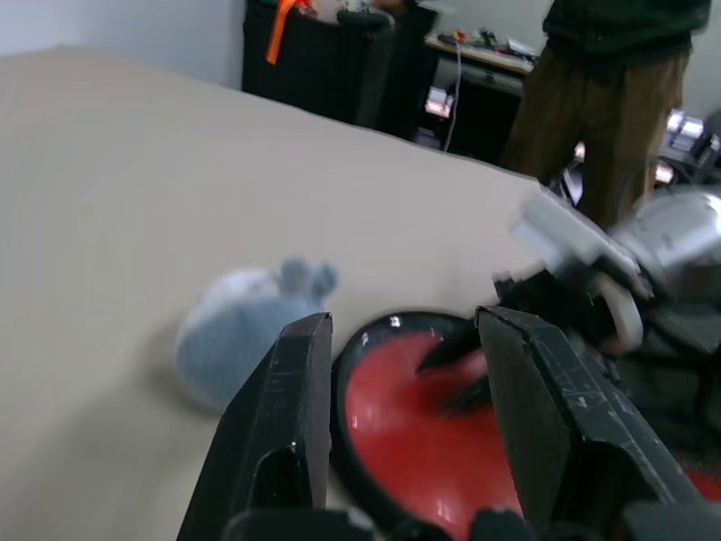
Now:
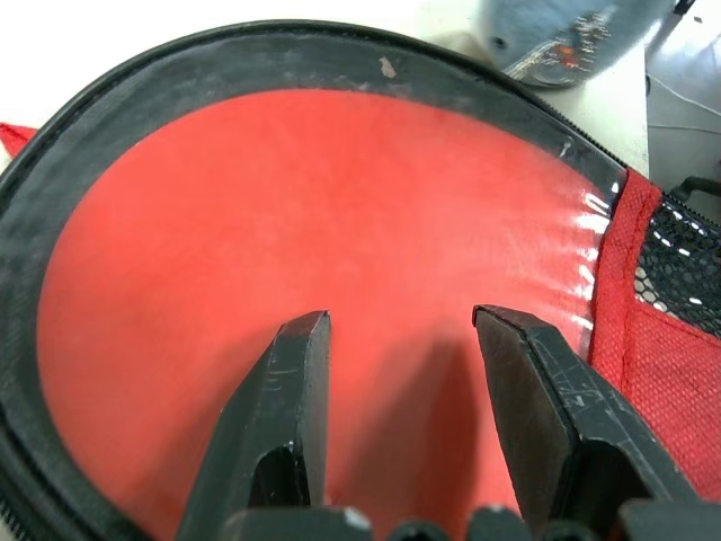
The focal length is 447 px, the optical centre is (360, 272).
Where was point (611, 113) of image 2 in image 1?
hidden
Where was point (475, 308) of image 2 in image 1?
on the gripper
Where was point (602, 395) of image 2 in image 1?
on the gripper
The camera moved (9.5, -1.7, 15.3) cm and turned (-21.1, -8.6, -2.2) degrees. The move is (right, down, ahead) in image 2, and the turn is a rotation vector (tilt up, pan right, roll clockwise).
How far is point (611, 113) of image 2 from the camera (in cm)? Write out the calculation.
In image 1: hidden, so can't triangulate
Depth ~ 18.6 cm
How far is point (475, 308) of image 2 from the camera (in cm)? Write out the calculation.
In image 1: it moves with the camera, so can't triangulate
Depth ~ 12.1 cm
